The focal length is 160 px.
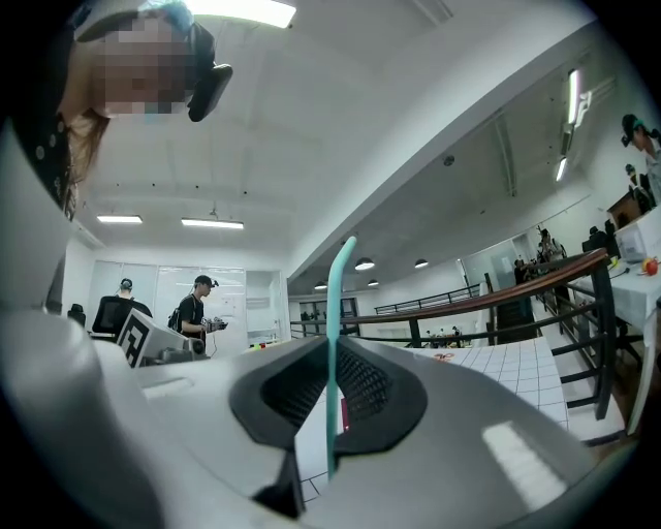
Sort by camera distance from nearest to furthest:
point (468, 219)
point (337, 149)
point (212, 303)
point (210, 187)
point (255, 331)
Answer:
point (337, 149) < point (210, 187) < point (212, 303) < point (255, 331) < point (468, 219)

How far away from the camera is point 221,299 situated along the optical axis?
3.101 m

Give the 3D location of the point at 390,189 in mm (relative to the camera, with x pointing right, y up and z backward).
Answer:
(576, 708, -1417)

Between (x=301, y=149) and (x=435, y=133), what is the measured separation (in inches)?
88.65

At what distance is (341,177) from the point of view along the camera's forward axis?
203.8 cm

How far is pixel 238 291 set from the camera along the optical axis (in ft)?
10.964

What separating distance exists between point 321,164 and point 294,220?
163.4cm

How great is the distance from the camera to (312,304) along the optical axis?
6455mm

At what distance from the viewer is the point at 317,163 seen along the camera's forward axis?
2.686 metres

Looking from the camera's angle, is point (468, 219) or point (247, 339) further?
point (468, 219)

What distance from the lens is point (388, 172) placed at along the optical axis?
1.281 m

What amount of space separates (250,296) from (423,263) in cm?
576.0

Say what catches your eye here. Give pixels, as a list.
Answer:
- straw (336, 301)

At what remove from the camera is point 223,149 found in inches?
78.00

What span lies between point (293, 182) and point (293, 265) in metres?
1.890

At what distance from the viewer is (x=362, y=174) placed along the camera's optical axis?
1642 mm

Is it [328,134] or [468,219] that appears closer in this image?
[328,134]

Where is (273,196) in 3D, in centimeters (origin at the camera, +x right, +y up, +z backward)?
(-137.5, 147.0, -330.1)
